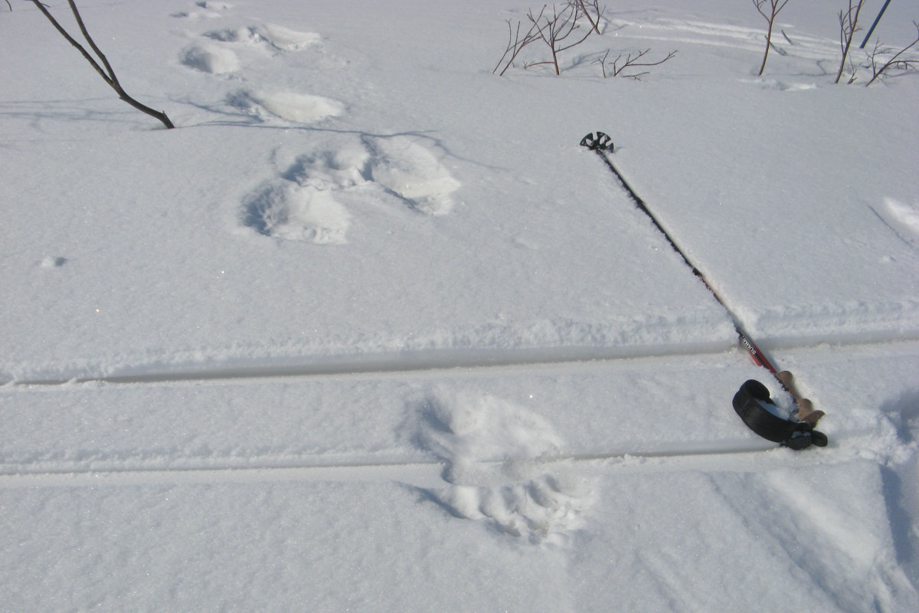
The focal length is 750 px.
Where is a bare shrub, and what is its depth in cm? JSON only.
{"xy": [630, 63], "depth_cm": 268.5}
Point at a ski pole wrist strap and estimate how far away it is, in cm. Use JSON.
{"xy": [771, 422], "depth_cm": 129.7}
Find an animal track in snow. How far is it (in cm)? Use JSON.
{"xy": [343, 176], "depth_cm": 192.4}
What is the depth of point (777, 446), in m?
1.331
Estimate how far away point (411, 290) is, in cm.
155.5
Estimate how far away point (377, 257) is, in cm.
163.7
